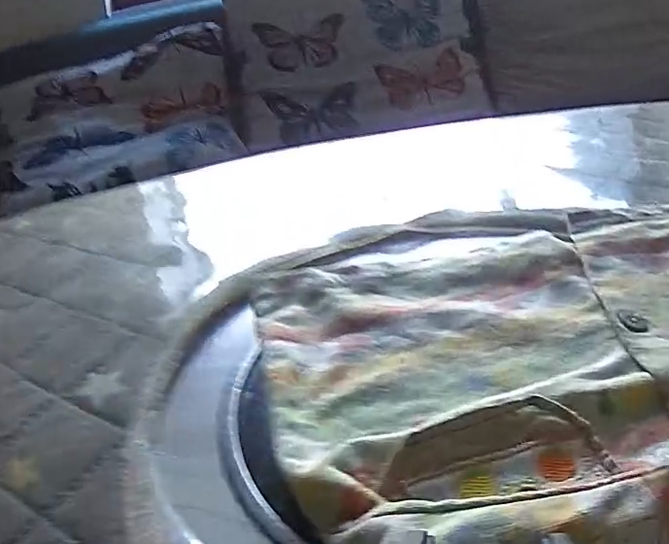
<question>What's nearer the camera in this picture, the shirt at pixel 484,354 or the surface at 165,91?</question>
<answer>shirt at pixel 484,354</answer>
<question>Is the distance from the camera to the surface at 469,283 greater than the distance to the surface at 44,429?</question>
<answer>Yes.</answer>
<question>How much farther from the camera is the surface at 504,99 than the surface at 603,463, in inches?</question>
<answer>62.1</answer>
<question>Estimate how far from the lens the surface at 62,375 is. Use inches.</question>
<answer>13.3</answer>
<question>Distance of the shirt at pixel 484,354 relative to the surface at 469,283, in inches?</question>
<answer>2.5</answer>
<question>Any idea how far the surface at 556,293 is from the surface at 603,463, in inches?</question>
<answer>4.8</answer>
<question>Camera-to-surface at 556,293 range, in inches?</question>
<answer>13.3</answer>
